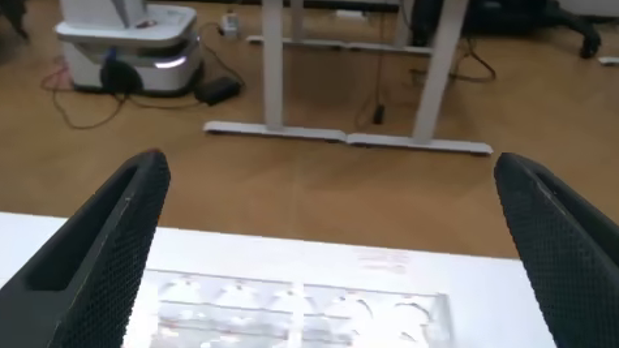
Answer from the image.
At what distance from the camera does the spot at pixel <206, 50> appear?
7.9 feet
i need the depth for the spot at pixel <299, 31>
8.2 feet
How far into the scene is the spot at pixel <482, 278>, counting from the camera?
1.2 feet
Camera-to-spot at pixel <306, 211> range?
4.7 feet
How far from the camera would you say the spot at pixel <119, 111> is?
6.2 feet
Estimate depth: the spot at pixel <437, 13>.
8.6 feet
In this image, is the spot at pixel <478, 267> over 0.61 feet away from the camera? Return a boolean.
true
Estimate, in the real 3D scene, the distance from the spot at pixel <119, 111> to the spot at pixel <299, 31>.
3.7 feet
